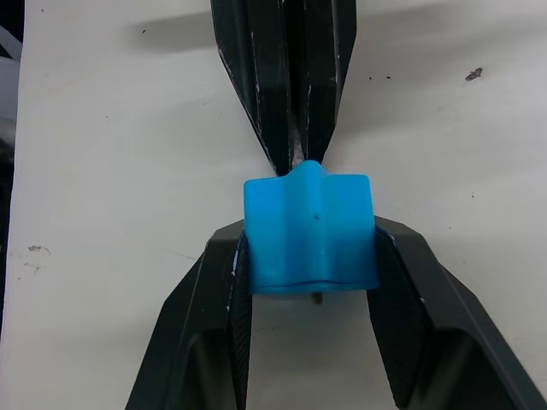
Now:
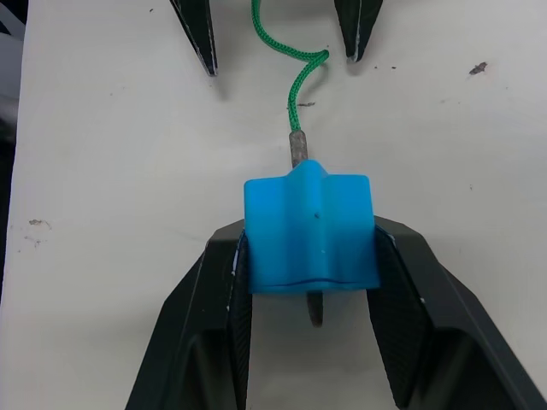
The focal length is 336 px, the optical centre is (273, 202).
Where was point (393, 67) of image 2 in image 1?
[388, 77]
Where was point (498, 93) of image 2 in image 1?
[496, 98]
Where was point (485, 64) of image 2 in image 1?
[481, 70]
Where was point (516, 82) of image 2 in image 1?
[513, 86]
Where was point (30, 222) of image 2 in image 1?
[29, 248]
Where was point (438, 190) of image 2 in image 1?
[440, 198]
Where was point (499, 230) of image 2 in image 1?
[505, 236]
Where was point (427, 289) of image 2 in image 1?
on the gripper
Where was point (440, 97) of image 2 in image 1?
[437, 105]
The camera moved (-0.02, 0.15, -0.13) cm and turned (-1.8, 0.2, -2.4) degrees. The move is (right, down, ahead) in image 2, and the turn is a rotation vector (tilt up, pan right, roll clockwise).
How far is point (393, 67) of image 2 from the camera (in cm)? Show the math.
Match in image 1: (388, 77)
Lens distortion: small
Without the rotation = (388, 77) rotated by (1.8, -0.2, 2.4) degrees = (393, 70)
Shift in y = 70 − 67 = 3 px, too small to triangulate
Depth ≈ 11.4 cm
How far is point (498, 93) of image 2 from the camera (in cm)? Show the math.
Match in image 1: (496, 98)
Lens distortion: small
Without the rotation = (496, 98) rotated by (1.8, -0.2, 2.4) degrees = (501, 96)
Shift in x = 501 − 498 = 3 px, too small to triangulate
Depth ≈ 11.0 cm
